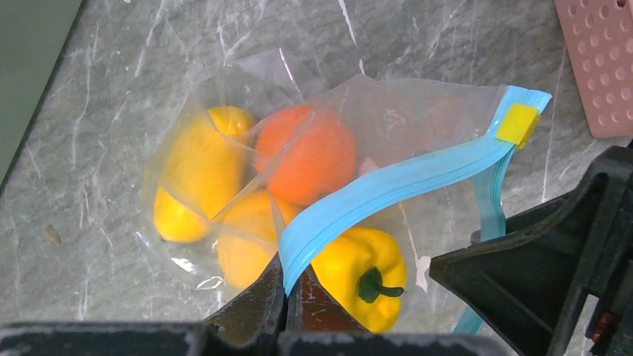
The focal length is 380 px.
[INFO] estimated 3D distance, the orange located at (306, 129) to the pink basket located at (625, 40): 0.223 metres
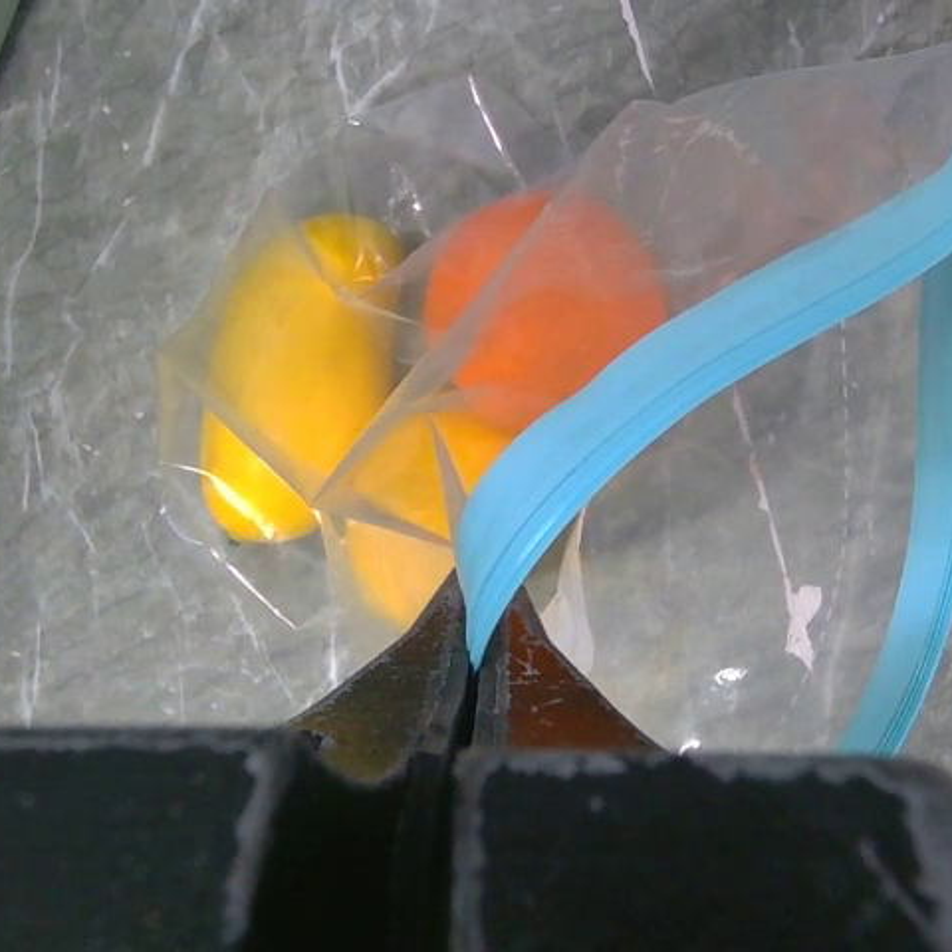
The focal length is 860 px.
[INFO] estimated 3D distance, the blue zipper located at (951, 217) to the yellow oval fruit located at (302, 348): 0.224 metres
